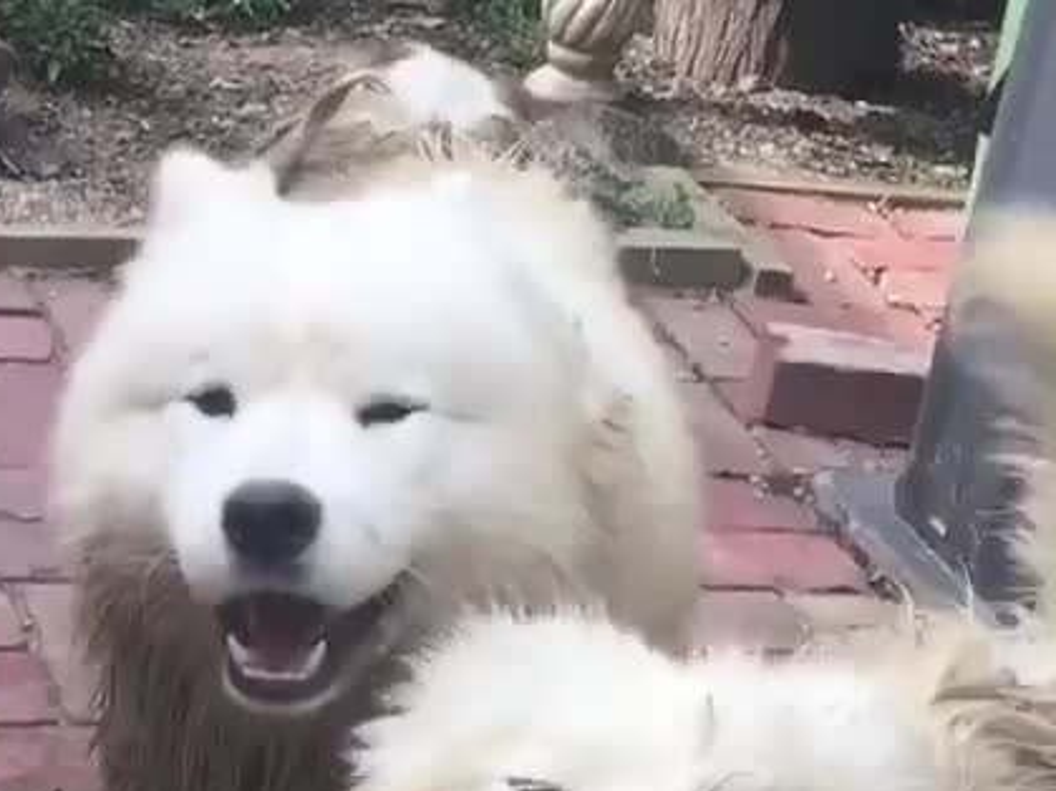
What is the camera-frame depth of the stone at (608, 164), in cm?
534.8
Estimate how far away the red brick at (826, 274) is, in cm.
519.9
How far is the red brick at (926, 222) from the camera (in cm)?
552.0
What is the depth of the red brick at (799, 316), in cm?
497.1
